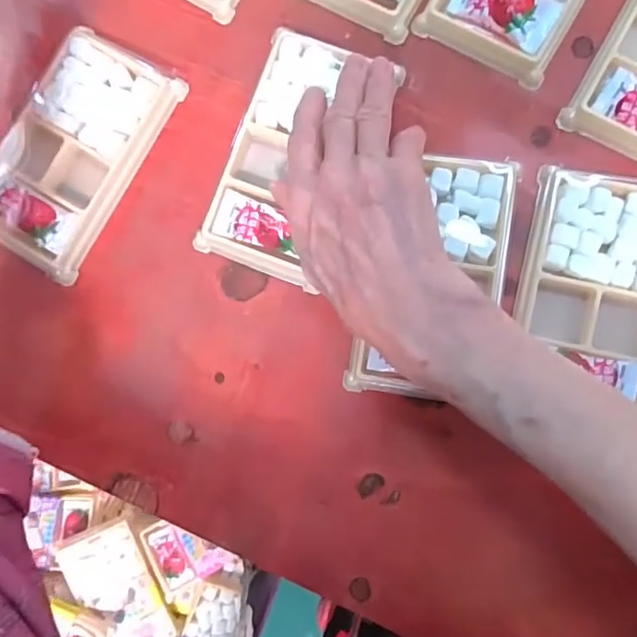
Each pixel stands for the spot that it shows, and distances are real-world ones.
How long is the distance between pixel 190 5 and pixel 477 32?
173mm

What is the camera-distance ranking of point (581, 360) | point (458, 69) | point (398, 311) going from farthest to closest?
point (458, 69) → point (581, 360) → point (398, 311)

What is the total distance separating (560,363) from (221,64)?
0.259 meters

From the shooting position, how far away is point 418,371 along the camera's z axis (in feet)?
0.791

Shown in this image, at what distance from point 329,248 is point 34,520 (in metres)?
0.479

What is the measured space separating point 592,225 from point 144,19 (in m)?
0.293

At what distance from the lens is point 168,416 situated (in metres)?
0.323

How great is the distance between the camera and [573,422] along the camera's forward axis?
0.698 ft

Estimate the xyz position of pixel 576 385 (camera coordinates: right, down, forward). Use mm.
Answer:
(106, 28, 221)

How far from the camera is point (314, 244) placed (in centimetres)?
27.2

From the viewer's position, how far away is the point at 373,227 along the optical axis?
254 millimetres

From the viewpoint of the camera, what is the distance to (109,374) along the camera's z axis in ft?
1.086

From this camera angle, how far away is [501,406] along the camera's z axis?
22.4 cm

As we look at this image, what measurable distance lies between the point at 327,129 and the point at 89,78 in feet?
0.512

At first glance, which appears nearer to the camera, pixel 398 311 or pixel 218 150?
pixel 398 311

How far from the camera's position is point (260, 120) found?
0.321 meters

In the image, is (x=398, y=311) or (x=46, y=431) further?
(x=46, y=431)

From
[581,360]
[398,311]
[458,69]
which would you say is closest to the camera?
[398,311]

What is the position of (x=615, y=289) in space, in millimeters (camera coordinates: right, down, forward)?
(158, -15, 286)

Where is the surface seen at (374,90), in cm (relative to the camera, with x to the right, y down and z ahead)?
(3.0, -12.1, 29.5)

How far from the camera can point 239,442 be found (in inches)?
12.48

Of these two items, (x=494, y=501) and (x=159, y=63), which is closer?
(x=494, y=501)

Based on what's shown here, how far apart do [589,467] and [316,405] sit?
0.148m
